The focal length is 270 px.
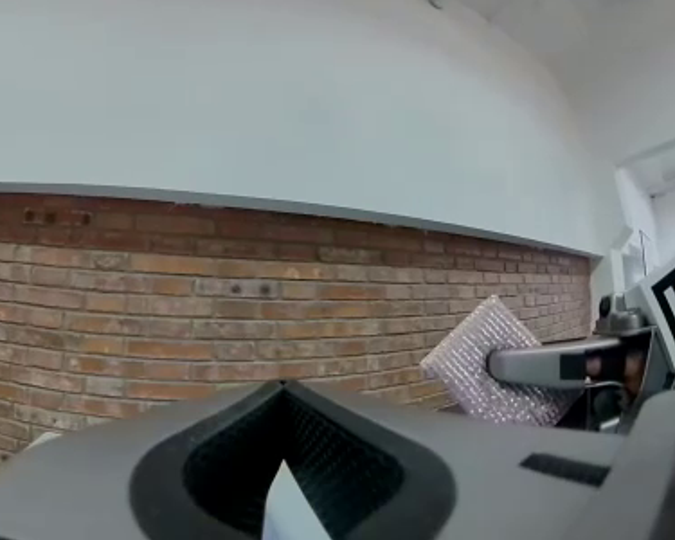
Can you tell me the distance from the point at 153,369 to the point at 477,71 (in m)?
1.897

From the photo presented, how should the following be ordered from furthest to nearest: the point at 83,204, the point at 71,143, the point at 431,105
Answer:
1. the point at 431,105
2. the point at 83,204
3. the point at 71,143

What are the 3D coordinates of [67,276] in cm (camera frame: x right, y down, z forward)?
(-70.1, 3.0, 49.7)

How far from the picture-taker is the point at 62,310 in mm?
483

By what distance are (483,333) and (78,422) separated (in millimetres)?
904

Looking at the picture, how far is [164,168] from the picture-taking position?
0.519 metres

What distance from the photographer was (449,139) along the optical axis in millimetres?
963

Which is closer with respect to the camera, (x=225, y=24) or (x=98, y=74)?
(x=98, y=74)

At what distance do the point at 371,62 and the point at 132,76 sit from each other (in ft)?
2.637

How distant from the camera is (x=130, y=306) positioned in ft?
1.881

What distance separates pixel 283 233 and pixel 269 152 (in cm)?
24.2

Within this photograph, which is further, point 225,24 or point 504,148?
point 504,148

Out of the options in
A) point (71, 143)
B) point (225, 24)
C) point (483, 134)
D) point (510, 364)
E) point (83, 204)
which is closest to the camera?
point (510, 364)

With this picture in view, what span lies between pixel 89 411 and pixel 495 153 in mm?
1731

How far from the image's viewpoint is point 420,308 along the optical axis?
3.223 ft

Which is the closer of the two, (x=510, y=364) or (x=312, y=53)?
(x=510, y=364)

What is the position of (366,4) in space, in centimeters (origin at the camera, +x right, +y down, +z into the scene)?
(19.1, -115.8, 90.9)

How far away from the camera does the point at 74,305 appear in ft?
1.646

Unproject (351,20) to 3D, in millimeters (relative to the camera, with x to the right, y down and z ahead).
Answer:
(107, -980, 848)

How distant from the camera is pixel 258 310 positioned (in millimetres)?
728

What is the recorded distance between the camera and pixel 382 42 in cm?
89.7

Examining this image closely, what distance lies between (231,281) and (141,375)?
13.97 inches

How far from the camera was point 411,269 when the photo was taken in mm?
982
